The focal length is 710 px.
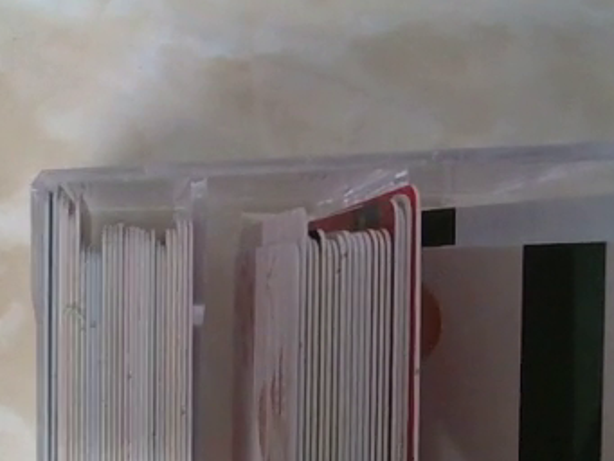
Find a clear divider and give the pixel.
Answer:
(218, 436)

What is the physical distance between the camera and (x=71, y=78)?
0.177 m

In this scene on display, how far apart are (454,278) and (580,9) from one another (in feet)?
0.275

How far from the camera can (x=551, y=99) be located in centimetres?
16.3

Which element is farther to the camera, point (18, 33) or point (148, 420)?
point (18, 33)

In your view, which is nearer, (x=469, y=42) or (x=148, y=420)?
(x=148, y=420)

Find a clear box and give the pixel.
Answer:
(332,179)

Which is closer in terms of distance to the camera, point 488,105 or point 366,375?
point 366,375

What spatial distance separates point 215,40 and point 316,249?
89 millimetres

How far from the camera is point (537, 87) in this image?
0.163 meters

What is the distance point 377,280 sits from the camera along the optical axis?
3.93 inches

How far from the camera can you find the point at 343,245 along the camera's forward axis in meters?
0.101

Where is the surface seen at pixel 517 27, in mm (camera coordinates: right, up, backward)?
(46, 44, -165)

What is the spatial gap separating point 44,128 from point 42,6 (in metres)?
0.031

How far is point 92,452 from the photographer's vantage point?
0.346ft

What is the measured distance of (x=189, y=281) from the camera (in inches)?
4.03

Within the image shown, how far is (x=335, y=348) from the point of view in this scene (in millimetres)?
100

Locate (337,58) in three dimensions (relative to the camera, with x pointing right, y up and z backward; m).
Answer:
(0.007, 0.039, -0.169)

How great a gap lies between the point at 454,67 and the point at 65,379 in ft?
0.359
